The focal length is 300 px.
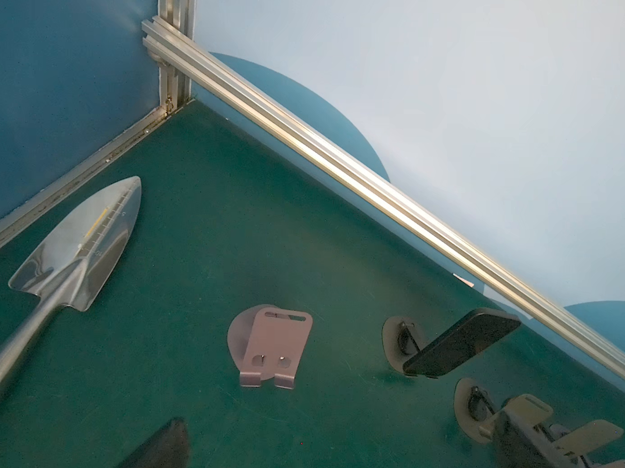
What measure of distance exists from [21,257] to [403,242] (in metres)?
0.500

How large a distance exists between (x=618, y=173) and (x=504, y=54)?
205mm

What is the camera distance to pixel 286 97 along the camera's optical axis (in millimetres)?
470

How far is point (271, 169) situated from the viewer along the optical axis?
0.505 meters

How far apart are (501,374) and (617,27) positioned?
45.8 centimetres

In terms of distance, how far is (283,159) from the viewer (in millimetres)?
526

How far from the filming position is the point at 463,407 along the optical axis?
41.9 centimetres

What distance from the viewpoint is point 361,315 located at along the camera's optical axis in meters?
0.432

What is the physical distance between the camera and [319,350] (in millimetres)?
384

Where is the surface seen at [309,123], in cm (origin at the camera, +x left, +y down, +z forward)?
(0.2, -15.6, 48.1)

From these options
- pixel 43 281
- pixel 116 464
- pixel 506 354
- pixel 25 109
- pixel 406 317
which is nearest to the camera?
pixel 116 464

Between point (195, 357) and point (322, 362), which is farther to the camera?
point (322, 362)

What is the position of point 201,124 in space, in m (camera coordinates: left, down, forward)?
(0.168, -0.155, 0.495)

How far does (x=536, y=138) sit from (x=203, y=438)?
49.9 cm

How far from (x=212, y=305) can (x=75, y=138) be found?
0.838 ft

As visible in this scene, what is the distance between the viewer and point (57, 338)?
0.301m

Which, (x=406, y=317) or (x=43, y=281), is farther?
(x=406, y=317)

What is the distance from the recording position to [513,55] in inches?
12.86

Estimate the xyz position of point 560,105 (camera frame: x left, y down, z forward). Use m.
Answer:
(-0.289, -0.139, 0.335)

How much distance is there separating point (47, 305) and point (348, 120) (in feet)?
1.309

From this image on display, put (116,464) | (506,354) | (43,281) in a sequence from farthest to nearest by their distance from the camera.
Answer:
(506,354) > (43,281) > (116,464)

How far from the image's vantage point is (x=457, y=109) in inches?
15.08
